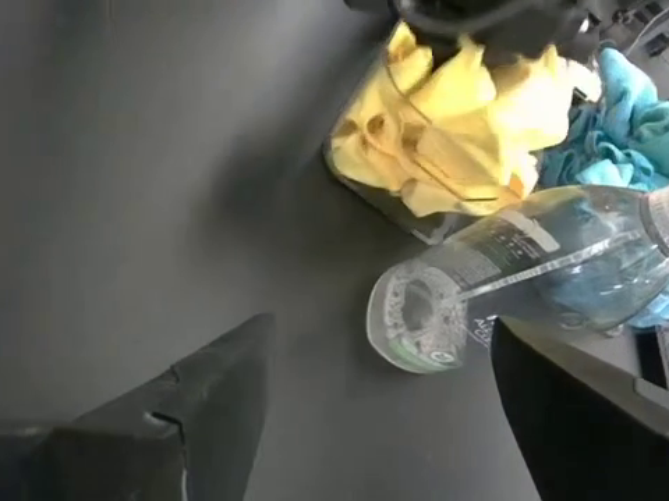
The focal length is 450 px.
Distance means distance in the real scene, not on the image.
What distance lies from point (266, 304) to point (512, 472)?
24.6 centimetres

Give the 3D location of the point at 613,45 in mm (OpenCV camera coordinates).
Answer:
(1955, -1439, 3101)

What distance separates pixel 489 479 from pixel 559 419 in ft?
1.046

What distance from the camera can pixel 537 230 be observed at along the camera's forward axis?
0.232m

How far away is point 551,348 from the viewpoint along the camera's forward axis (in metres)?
0.085

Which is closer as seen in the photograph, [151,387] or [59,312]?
[151,387]

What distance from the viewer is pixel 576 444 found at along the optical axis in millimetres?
73

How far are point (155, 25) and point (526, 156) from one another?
28.7cm

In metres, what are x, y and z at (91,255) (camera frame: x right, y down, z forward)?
(-0.138, 0.003, 0.260)

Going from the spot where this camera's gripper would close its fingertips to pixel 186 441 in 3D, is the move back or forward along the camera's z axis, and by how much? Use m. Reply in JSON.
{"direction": "back", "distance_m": 0.051}

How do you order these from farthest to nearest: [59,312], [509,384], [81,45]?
1. [81,45]
2. [59,312]
3. [509,384]

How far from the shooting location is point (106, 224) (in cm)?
27.0

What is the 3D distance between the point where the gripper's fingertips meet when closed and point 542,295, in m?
0.153

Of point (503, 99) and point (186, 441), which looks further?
point (503, 99)

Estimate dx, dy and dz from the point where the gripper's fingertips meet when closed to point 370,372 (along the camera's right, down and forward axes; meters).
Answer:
(0.013, 0.069, 0.218)

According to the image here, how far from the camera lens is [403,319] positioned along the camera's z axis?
301mm

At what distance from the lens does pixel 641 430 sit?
60 mm

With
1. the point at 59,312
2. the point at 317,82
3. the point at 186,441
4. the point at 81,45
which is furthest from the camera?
the point at 317,82

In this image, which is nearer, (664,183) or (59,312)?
(59,312)

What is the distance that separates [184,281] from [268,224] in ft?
0.245

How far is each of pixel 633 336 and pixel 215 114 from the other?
525mm

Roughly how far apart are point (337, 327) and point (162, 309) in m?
0.121

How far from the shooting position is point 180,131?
318 mm

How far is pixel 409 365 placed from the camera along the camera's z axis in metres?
0.310

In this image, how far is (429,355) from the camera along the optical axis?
29.9cm

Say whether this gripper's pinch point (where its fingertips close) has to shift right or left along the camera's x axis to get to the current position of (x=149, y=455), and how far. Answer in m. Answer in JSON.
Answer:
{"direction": "left", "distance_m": 0.033}

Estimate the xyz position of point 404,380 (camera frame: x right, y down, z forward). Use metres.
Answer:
(0.053, 0.098, 0.340)
